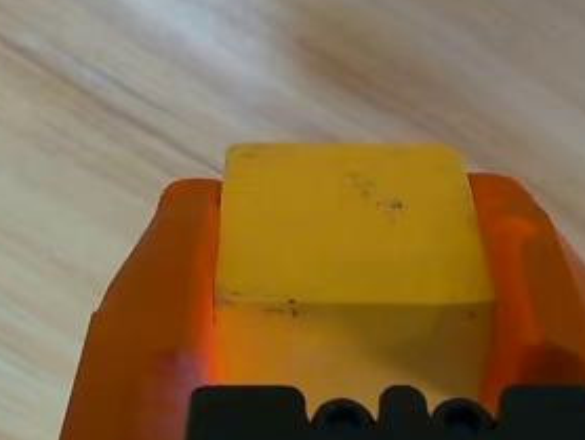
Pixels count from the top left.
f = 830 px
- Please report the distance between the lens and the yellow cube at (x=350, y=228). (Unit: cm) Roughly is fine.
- 13 centimetres.
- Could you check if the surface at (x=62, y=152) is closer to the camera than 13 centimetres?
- No.
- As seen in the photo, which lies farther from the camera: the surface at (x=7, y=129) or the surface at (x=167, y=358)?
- The surface at (x=7, y=129).
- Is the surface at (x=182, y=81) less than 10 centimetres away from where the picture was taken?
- No.
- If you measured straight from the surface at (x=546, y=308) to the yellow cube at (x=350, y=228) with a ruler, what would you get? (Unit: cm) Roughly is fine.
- 4 centimetres.
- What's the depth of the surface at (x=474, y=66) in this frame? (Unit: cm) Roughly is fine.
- 20 centimetres.
